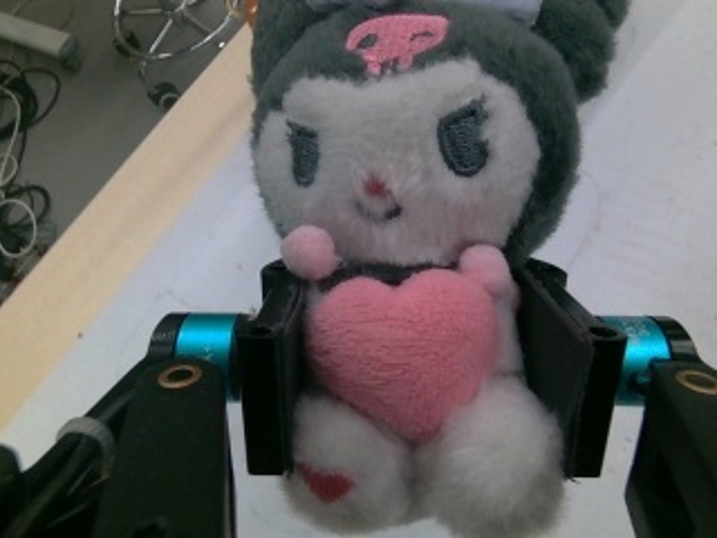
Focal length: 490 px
Question: What's farther from the viewpoint: the spot at [162, 252] or the small plush doll at [406, 258]?
Answer: The spot at [162, 252]

Question: Could you tell me how far apart the spot at [166, 202] and the small plush doll at [406, 258] really are?
Answer: Approx. 335mm

Question: Can you see whether the spot at [550, 36] or the spot at [245, 182] is farther from the camera?
Answer: The spot at [245, 182]

Question: which is nearer, the spot at [166, 202] or the spot at [496, 140]
Answer: The spot at [496, 140]

Question: I'd like the distance from the camera to the spot at [379, 323].
Answer: Approx. 70mm

Question: Please tell me the depth of the spot at [256, 409] as seen from the camera.
Answer: Approx. 72mm

Question: What's the as-the-crow-flies distance from the spot at [256, 409] to the spot at [162, 252]?
Answer: Approx. 293mm

